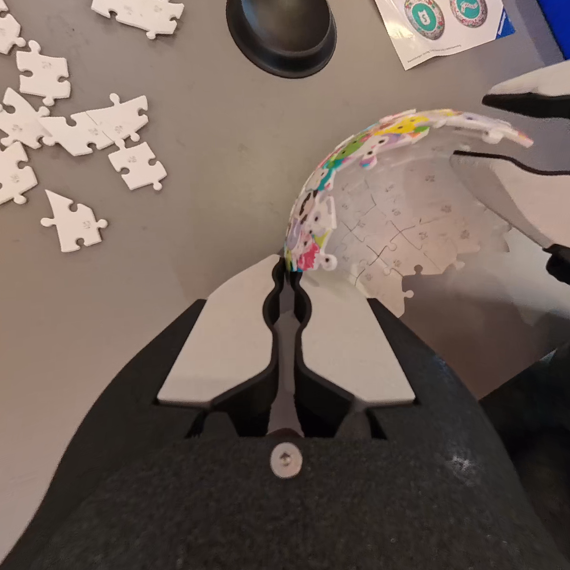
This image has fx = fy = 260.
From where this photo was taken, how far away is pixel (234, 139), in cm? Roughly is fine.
20
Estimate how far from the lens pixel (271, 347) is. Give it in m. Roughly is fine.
0.08
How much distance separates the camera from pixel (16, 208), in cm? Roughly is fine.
17
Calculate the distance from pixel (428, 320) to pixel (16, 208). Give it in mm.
313
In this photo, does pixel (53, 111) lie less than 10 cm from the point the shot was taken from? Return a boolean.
false
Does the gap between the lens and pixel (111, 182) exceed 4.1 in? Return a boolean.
true
